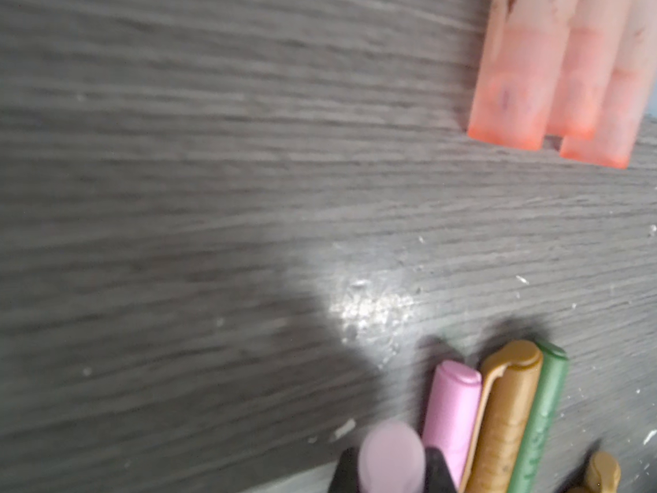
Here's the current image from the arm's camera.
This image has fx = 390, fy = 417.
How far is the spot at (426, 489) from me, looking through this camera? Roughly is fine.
Depth: 8 centimeters.

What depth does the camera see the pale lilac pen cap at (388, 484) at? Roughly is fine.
I'd say 7 centimeters.

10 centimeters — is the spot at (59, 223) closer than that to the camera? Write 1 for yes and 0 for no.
1

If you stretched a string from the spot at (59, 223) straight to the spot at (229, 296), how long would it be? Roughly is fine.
Around 3 centimeters, point to point.

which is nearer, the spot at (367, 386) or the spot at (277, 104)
the spot at (277, 104)

